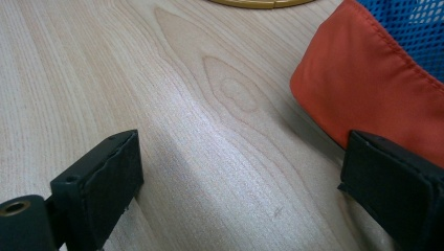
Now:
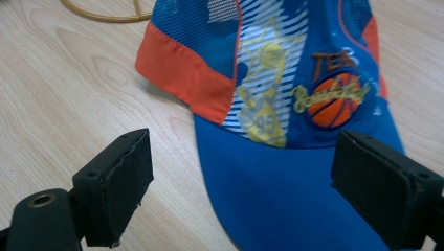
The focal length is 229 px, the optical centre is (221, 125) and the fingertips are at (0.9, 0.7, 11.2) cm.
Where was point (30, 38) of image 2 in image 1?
[119, 17]
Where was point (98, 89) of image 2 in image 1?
[209, 112]
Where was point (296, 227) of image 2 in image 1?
out of view
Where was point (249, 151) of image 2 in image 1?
out of view
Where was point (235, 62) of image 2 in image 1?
out of view
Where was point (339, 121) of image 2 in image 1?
out of view
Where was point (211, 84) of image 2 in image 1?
out of view
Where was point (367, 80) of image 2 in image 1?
out of view
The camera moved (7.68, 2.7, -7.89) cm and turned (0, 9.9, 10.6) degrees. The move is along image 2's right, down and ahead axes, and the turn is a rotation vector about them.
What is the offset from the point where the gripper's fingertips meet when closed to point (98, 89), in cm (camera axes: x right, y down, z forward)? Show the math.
Same point in image 1: (209, 112)
Lens distortion: small
Without the rotation = (209, 112) rotated by (0, -9.9, -10.6) degrees = (167, 118)
Parallax in x = 167 - 98 = 69 px
Pixels from centre = 167 - 221 = -54 px
Depth = (focal length · move right - pixels from centre · move ahead) / parallax = (229 · 7.68 - (-54) · (-7.89)) / 69 = (1758.72 - 426.06) / 69 = 1332.66 / 69 = 19.3 cm
Right of the camera = (x - centre x) · depth / focal length = (98 - 221) · 19.3 / 229 = -10.4 cm
Down from the camera = (y - centre y) · depth / focal length = (89 - 125) · 19.3 / 229 = -3.0 cm
From the fingertips = (right, down, depth) - fingertips = (-10.4, -3.0, 19.3) - (0.9, 0.7, 11.2) = (-11.3, -3.7, 8.1) cm
Between the fingers? no
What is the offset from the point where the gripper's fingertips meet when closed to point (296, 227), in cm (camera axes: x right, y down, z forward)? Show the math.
Same point in image 1: out of view, so can't triangulate
Depth by eye ≈ 13.2 cm
Right of the camera = (x - centre x) · depth / focal length = (296 - 221) · 13.2 / 229 = 4.3 cm
Down from the camera = (y - centre y) · depth / focal length = (227 - 125) · 13.2 / 229 = 5.9 cm
From the fingertips = (right, down, depth) - fingertips = (4.3, 5.9, 13.2) - (0.9, 0.7, 11.2) = (3.4, 5.2, 2.0) cm
Between the fingers? no
